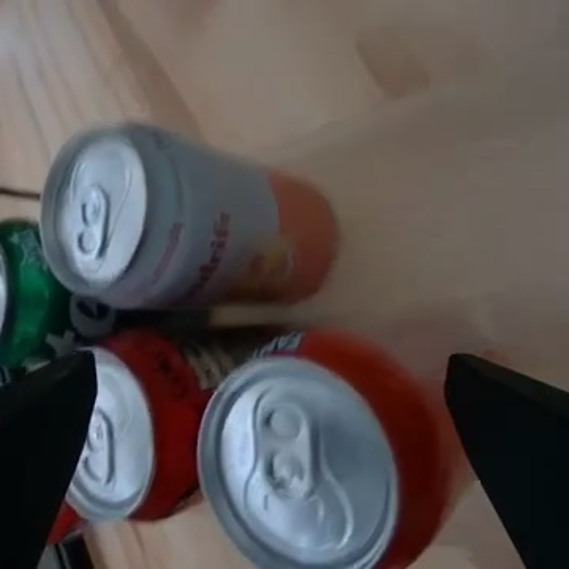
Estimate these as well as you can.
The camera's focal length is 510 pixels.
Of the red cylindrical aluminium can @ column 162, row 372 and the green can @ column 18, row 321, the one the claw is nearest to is the red cylindrical aluminium can.
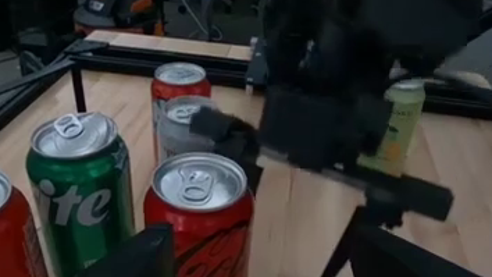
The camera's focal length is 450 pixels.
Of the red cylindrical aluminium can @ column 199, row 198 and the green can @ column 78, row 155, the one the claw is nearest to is the red cylindrical aluminium can.
